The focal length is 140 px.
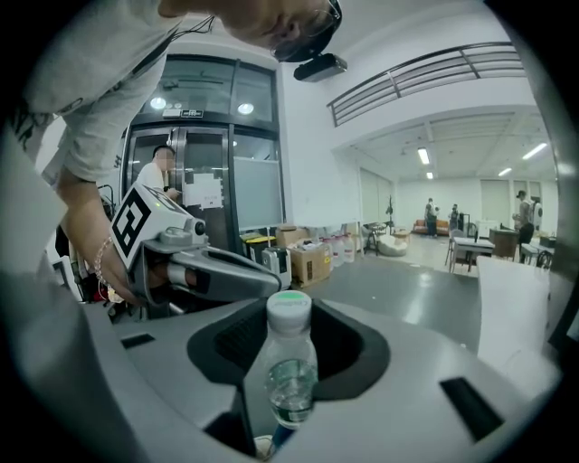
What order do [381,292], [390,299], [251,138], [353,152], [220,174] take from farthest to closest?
[353,152] > [251,138] > [220,174] > [381,292] > [390,299]

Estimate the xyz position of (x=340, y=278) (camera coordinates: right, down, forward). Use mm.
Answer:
(697, 667, 1864)

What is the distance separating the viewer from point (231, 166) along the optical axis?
1983mm

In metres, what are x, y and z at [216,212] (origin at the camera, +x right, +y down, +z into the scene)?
(-1.196, -0.319, 1.963)

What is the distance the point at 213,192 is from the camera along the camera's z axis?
190.0 cm

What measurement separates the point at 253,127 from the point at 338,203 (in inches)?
95.52

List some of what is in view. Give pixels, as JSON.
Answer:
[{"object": "capped bottle", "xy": [290, 374]}]

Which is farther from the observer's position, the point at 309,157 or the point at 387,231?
the point at 387,231

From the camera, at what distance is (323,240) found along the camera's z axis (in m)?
2.198

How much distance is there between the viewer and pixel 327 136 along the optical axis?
2.732 metres

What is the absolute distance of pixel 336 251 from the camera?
229.5 cm

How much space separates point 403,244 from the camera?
3.266 m

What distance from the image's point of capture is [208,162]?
5.917 ft

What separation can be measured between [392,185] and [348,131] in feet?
15.606

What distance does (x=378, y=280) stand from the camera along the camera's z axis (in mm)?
1637

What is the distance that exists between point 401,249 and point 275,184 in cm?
353.4

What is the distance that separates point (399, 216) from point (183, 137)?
26.767 ft

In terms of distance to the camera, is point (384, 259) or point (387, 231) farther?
point (387, 231)
